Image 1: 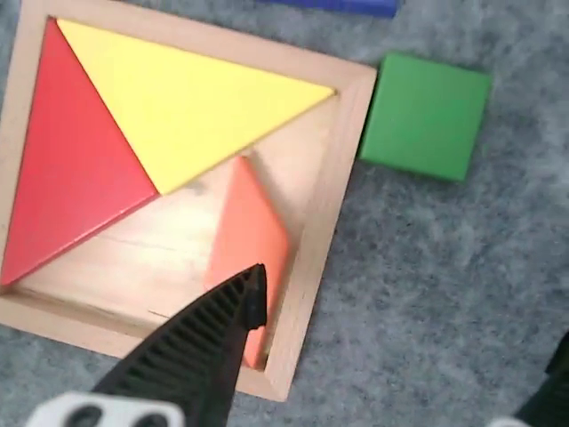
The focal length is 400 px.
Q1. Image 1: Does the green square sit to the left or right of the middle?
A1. Right.

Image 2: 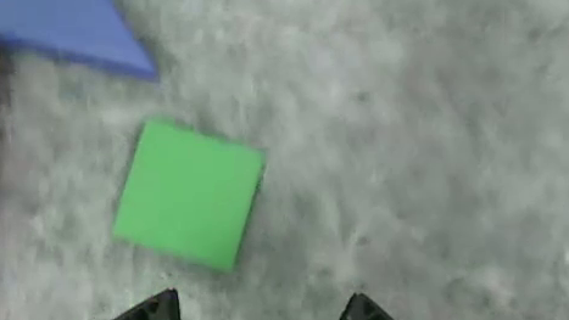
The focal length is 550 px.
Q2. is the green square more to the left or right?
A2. Left.

